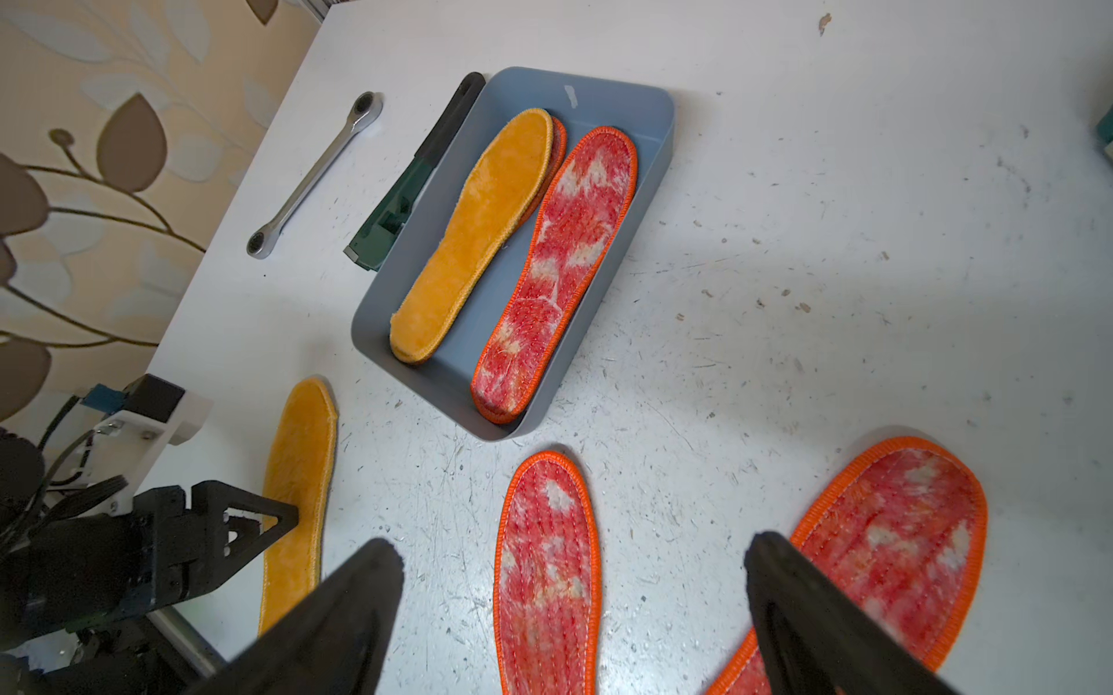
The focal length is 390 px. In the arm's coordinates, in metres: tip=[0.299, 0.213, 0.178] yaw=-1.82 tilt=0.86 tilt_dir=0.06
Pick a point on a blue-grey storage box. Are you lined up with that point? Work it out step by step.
Blue-grey storage box: pixel (601, 102)
Where the gripper would land if it went straight down: (655, 518)
Error right in the image ≈ -0.020 m
Error up in the image ≈ 0.302 m
Image right, in the arm's axes = (cos(yaw), sin(yaw)) = (cos(-1.82), sin(-1.82)) = (-0.247, -0.969)
Image up, in the arm's axes = (-sin(yaw), cos(yaw)) = (0.969, -0.247)
Move = error right * image right + error up * image up = -0.020 * (-0.247, -0.969) + 0.302 * (0.969, -0.247) = (0.298, -0.055) m
Target = tip + move = (0.299, 0.213) + (0.298, -0.055) = (0.597, 0.158) m
Length of the move = sqrt(0.298^2 + (-0.055)^2) = 0.303 m
Lined up (within 0.02 m)? 0.303 >= 0.02, so no
